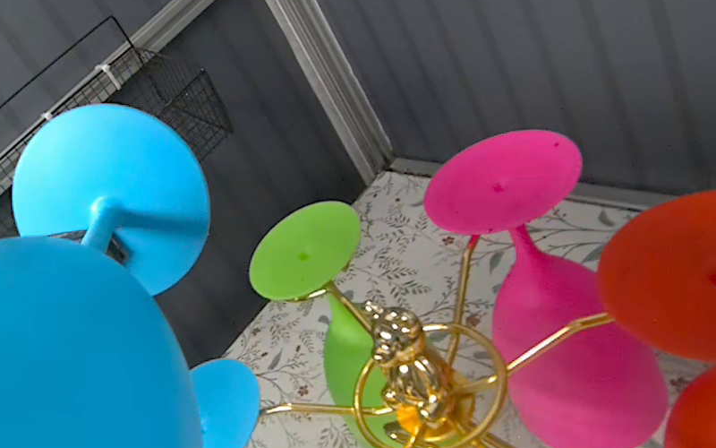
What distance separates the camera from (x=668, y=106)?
667mm

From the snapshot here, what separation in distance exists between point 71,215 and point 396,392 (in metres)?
0.16

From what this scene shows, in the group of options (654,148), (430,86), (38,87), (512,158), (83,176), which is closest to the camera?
(83,176)

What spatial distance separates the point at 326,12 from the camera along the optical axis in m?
0.87

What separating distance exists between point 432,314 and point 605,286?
46.9 centimetres

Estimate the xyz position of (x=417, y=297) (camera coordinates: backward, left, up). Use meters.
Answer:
(-0.757, -0.061, -0.080)

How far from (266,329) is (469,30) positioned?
0.43 meters

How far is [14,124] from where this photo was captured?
63.3cm

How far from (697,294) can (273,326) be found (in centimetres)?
63.1

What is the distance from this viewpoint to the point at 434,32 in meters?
0.77

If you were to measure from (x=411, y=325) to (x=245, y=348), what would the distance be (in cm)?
58.6

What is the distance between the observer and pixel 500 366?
0.906 feet

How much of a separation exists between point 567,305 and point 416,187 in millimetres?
552

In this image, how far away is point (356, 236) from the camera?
1.182 feet

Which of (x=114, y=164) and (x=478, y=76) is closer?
(x=114, y=164)

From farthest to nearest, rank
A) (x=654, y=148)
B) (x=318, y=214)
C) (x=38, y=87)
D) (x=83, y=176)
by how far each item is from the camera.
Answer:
(x=654, y=148) > (x=38, y=87) > (x=318, y=214) > (x=83, y=176)

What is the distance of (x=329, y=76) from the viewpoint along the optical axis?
920 mm

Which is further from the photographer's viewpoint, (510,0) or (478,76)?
(478,76)

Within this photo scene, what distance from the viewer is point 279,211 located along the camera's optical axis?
927 mm

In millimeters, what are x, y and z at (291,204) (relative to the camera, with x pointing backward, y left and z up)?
(-939, 109, 28)

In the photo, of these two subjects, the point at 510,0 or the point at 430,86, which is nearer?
the point at 510,0

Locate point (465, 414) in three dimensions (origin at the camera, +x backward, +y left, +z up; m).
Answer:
(-0.278, -0.041, -0.074)

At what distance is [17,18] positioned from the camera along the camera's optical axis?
0.62 meters
